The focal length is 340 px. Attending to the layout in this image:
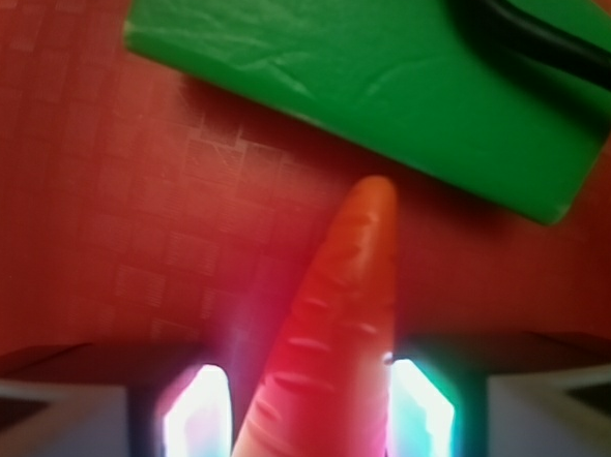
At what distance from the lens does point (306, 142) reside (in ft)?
0.186

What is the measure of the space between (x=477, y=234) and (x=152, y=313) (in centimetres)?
5.8

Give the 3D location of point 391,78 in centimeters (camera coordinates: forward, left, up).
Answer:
(4.4, -1.1, 1.9)

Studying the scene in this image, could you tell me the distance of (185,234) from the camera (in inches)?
2.25

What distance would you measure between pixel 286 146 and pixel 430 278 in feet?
0.109

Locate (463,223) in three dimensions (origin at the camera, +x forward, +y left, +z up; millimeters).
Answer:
(58, -27, 1)

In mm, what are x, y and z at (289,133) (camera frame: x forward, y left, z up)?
(57, 3, 16)

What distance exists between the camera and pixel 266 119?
0.185 feet

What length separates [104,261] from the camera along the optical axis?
0.189ft

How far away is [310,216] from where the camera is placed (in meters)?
0.058

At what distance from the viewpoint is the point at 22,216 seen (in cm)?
5.7

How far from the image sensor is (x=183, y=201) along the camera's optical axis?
5.7cm

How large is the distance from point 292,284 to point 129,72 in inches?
1.78

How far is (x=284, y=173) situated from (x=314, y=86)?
0.055ft

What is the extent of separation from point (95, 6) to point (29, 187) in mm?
34

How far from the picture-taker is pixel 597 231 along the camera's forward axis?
58 mm

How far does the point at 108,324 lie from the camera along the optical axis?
59mm
